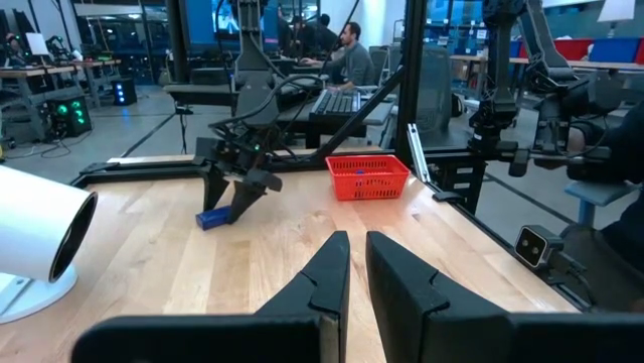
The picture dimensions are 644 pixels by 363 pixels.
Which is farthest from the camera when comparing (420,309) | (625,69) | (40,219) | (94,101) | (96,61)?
(94,101)

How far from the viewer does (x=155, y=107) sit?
504.4 cm

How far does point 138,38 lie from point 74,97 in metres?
1.501

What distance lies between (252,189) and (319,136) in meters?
0.541

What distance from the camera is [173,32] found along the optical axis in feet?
3.358

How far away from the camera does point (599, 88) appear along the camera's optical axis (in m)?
0.556

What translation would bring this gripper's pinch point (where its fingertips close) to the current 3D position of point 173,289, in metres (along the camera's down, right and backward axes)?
(0.107, -0.191, -0.279)

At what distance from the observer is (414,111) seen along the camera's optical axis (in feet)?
2.484

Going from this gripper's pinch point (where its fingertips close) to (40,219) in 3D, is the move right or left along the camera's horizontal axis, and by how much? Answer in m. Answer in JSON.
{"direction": "left", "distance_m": 0.295}

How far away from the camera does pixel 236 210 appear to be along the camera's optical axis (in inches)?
20.79

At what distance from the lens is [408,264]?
7.9 cm

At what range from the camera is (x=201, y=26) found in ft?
3.407

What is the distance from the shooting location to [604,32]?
306.8 centimetres

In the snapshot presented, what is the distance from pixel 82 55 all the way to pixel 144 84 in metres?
0.797

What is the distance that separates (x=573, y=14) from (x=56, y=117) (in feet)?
18.458

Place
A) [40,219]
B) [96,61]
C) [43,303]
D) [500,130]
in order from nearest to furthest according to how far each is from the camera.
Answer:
[40,219], [43,303], [500,130], [96,61]

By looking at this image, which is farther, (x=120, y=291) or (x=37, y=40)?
(x=37, y=40)

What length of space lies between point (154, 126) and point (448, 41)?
4.147 meters

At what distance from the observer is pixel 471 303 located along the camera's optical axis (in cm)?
6.1

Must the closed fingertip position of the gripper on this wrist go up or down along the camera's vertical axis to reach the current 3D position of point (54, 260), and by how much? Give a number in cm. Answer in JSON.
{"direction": "down", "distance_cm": 5.9}

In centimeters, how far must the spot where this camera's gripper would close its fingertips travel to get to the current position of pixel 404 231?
43.0

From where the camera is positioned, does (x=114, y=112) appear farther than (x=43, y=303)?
Yes

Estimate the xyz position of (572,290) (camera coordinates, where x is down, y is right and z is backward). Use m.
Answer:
(0.126, 0.295, -0.384)

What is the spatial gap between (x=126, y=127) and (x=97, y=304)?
4317 mm

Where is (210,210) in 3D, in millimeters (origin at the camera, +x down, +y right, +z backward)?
(43, -194, -554)

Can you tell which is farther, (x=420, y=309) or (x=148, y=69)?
(x=148, y=69)

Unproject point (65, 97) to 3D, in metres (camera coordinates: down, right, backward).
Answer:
(-0.946, -2.801, -3.487)
